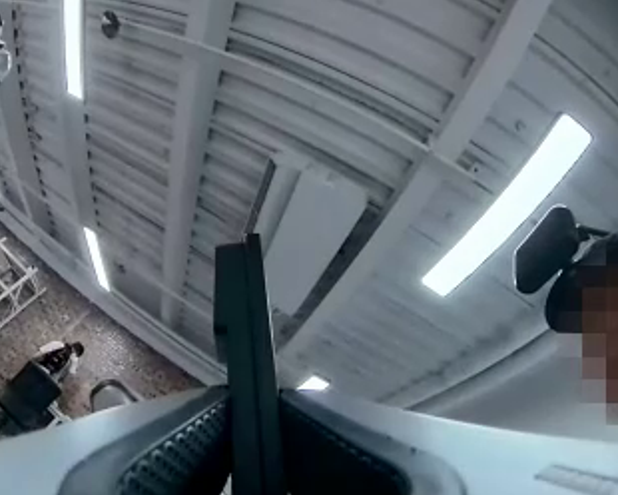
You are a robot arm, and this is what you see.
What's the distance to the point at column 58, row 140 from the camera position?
The point at column 58, row 140 sits about 2998 millimetres away.
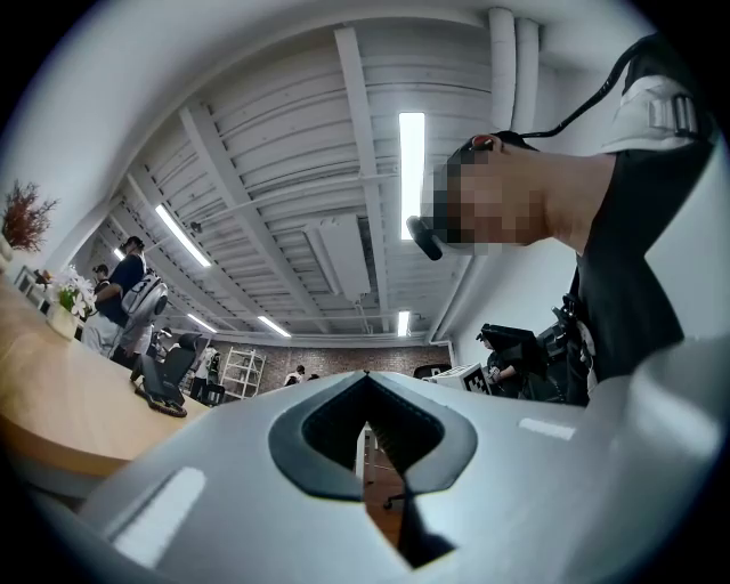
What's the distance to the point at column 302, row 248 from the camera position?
The point at column 302, row 248 sits about 2717 millimetres away.
